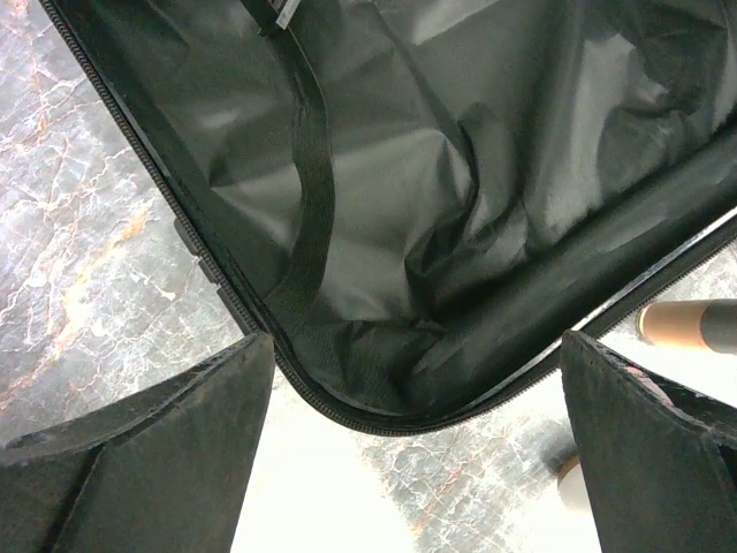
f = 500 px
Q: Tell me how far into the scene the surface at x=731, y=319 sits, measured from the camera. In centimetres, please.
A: 23.2 cm
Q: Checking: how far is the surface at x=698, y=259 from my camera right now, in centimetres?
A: 21.3 cm
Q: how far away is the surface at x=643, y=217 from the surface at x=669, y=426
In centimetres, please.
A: 20.0 cm
